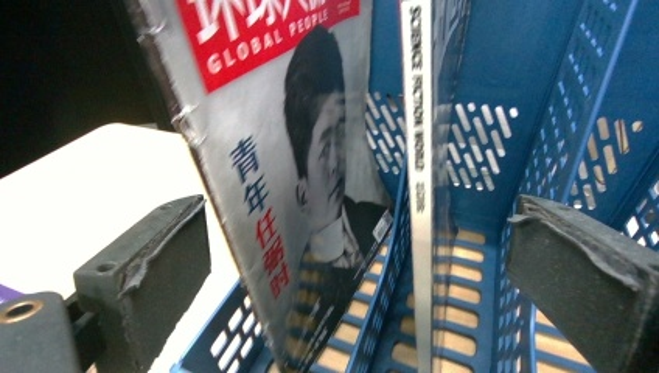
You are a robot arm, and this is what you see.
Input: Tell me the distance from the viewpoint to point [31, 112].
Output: 1.302 metres
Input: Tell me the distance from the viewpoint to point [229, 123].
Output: 0.137 metres
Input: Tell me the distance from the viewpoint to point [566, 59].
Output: 0.223 metres
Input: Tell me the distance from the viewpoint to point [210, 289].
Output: 0.313 metres
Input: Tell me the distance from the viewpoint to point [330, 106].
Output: 0.237 metres
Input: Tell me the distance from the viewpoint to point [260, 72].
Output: 0.153 metres
